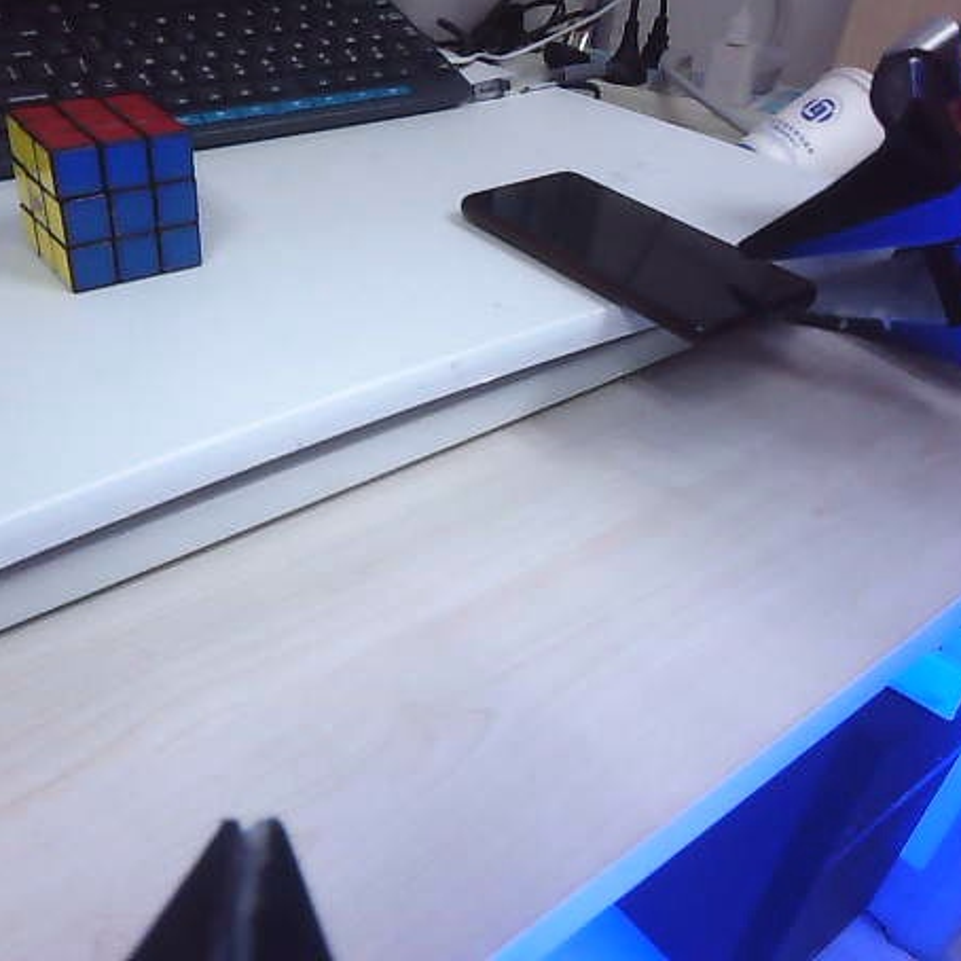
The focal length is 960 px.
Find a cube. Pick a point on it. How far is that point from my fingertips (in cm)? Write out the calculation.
Where the fingertips would meet: at (256, 840), depth: about 9.5 cm
Cube: at (104, 168), depth: about 34.9 cm
Forward = object depth - fingertip depth = 34.9 - 9.5 = 25.4 cm
Right of the fingertips: about -8.0 cm
Down from the fingertips: about -14.2 cm
Straight-line distance = sqrt(forward^2 + right^2 + down^2) = sqrt(25.4^2 + (-8.0)^2 + (-14.2)^2) = 30.2 cm
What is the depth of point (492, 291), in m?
0.38
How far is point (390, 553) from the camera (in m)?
0.33
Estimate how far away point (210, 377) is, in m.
0.32
